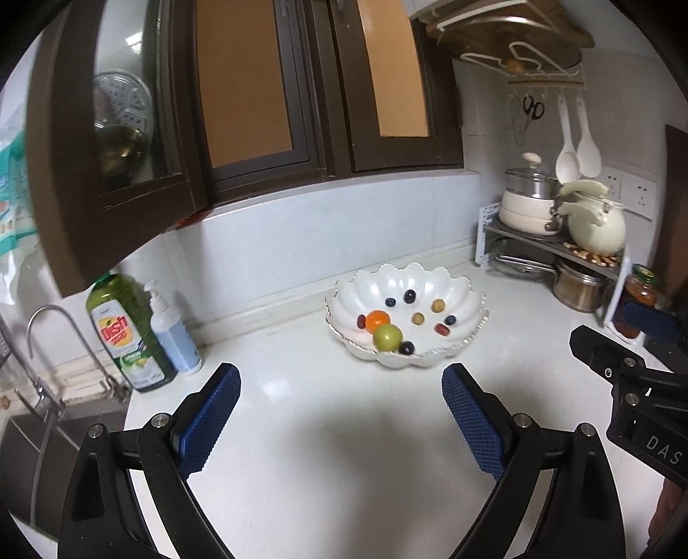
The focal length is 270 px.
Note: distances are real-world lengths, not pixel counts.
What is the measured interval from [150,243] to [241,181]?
0.253 meters

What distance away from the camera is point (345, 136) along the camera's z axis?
509mm

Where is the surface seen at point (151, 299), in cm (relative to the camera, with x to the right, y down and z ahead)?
(-32.3, 1.4, 36.6)

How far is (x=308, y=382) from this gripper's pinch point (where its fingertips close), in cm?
29.4

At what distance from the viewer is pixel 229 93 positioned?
1.448 ft

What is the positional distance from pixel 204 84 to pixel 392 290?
0.655 m

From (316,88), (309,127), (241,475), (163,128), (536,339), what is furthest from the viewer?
(309,127)

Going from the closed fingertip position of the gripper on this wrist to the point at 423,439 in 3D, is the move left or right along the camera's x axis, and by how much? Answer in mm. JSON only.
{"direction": "right", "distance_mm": 105}

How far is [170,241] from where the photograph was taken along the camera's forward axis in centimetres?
40.7

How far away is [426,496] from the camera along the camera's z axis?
0.217m

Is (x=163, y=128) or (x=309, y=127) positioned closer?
(x=163, y=128)

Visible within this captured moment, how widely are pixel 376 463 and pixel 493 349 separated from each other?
0.277m

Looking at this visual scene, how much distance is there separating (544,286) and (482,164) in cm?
36.9

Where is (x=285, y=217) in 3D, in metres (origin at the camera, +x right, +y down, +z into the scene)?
(-0.104, -0.140, 0.479)

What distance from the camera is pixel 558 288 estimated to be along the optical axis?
0.467 metres

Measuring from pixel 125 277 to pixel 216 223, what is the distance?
0.196 m

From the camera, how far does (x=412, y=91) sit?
52.9 centimetres

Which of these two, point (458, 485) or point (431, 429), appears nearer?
point (458, 485)

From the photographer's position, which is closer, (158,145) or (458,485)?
(458,485)

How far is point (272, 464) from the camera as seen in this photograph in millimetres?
277

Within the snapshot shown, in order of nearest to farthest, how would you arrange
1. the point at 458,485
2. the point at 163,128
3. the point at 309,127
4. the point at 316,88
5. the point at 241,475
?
the point at 458,485
the point at 241,475
the point at 163,128
the point at 316,88
the point at 309,127

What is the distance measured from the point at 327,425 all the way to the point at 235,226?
1.216 feet

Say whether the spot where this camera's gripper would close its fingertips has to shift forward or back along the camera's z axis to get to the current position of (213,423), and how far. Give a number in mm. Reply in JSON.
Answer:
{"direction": "back", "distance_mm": 51}

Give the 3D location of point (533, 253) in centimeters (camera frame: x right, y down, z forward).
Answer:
(54.3, -11.0, 59.7)

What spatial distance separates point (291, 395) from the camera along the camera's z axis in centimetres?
37.9

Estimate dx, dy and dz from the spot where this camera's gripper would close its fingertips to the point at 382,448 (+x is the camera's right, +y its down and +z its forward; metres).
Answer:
(0.051, 0.159, 0.154)

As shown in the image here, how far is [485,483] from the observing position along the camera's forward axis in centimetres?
20.9
